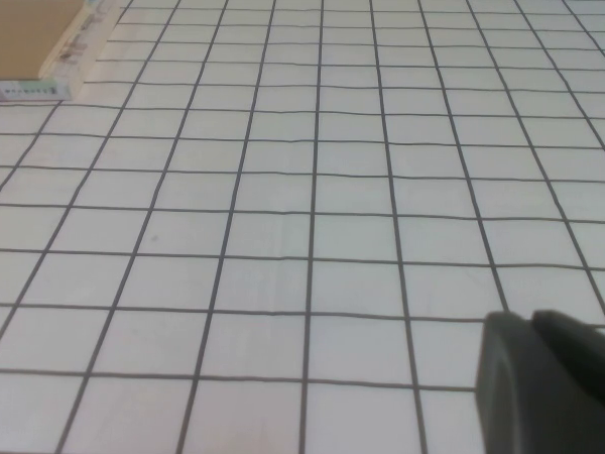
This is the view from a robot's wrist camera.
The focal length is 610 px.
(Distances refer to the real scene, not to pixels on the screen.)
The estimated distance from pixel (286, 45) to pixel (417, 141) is 0.180 metres.
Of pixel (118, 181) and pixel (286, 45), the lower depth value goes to pixel (118, 181).
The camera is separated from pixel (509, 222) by 0.355 metres.
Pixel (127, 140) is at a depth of 0.419 metres.
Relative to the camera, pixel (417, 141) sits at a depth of 0.420 metres.
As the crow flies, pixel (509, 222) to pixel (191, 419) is 0.211 metres.
